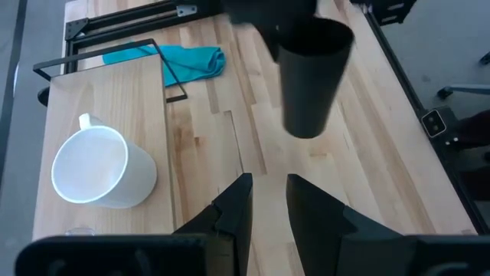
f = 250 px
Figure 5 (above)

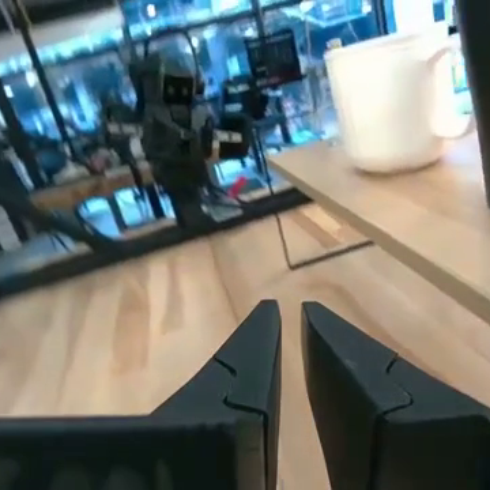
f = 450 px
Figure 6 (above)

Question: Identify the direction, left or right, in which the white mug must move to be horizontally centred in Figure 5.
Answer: right

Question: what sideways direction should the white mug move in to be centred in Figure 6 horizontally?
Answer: left

